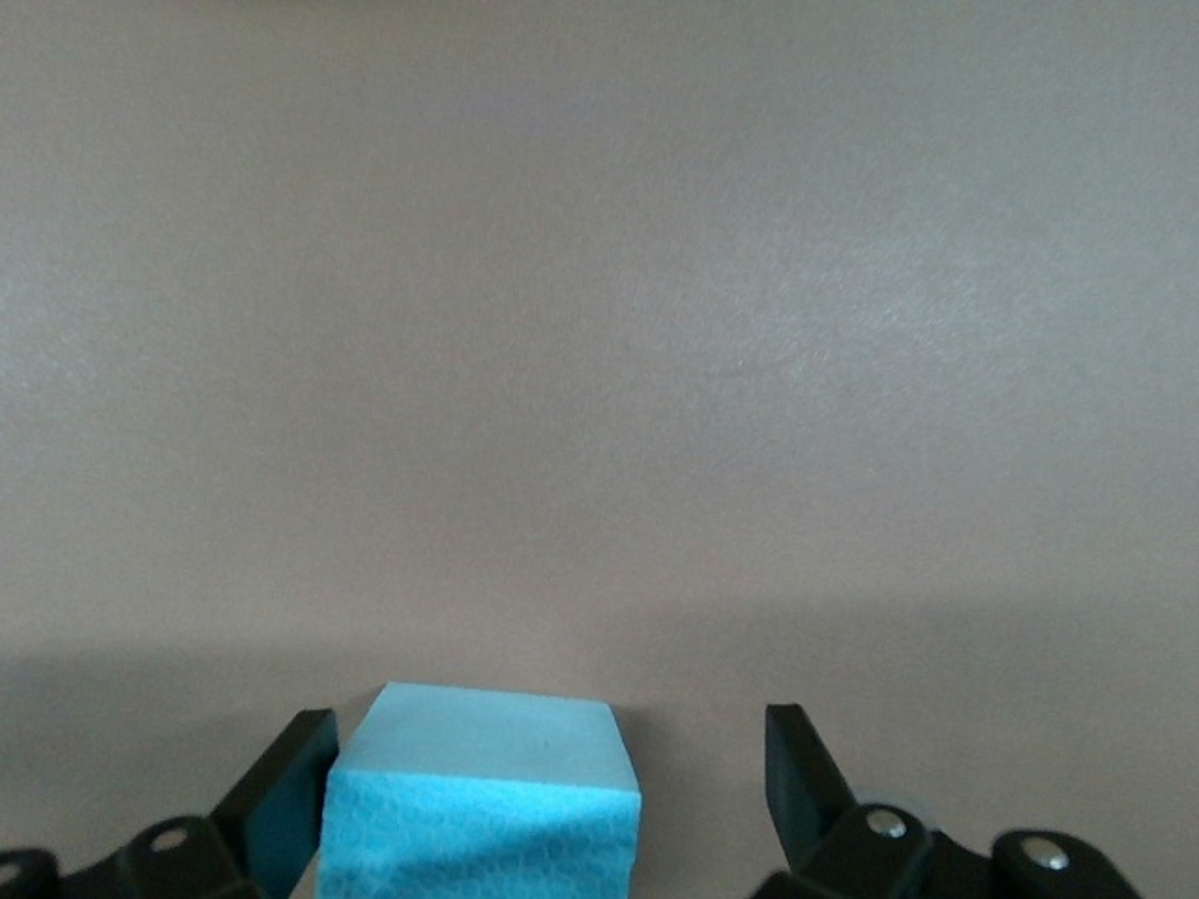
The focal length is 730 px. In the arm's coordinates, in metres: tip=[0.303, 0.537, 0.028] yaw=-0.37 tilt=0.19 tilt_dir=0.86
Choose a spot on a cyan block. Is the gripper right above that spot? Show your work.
Cyan block: pixel (480, 789)
Spot straight below the gripper: (555, 680)
Gap right in the image ≈ -0.015 m
Gap up in the image ≈ -0.006 m
Image right, in the arm's axes = (cos(yaw), sin(yaw)) = (cos(-0.37), sin(-0.37)) = (0.932, -0.362)
Image up, in the arm's axes = (-sin(yaw), cos(yaw)) = (0.362, 0.932)
Move = gap right × image right + gap up × image up = -0.015 × (0.932, -0.362) + (-0.006) × (0.362, 0.932) = (-0.016, 0.000) m
New position = tip + move = (0.303, 0.537) + (-0.016, 0.000) = (0.287, 0.537) m
Distance to move = √((-0.016)² + 0.000²) = 0.016 m
Lined up (within 0.02 m)? 0.016 < 0.02, so yes
